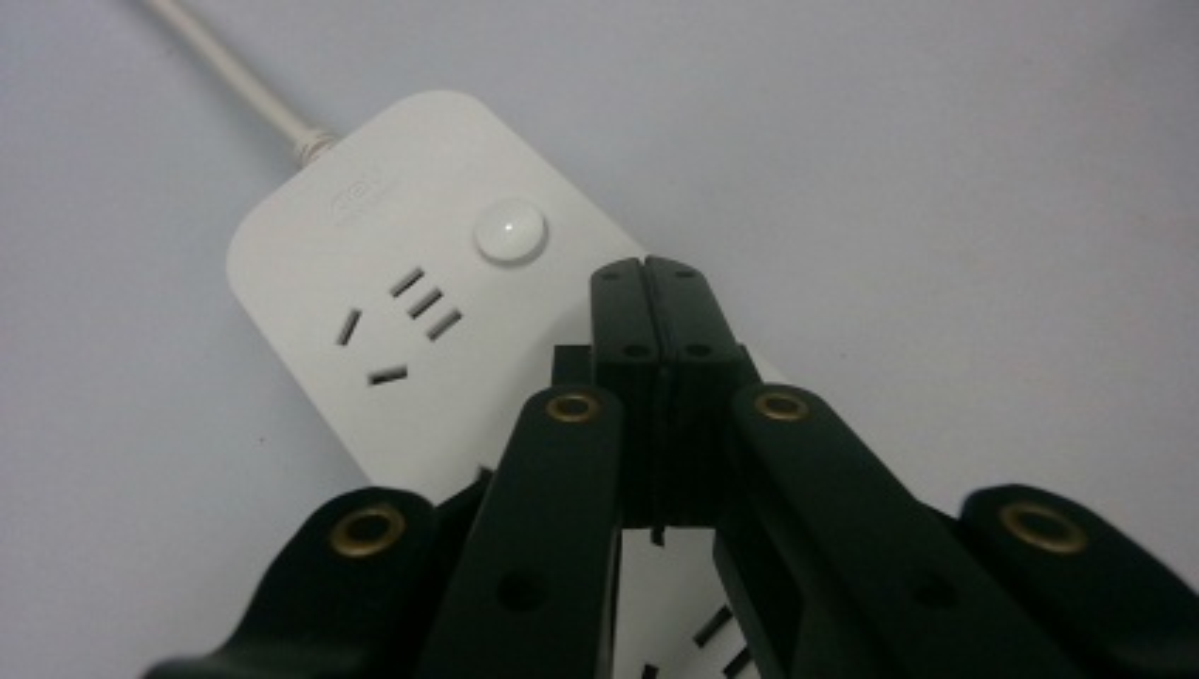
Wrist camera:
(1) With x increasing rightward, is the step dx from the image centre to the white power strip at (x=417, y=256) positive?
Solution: no
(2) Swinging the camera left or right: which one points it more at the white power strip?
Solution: left
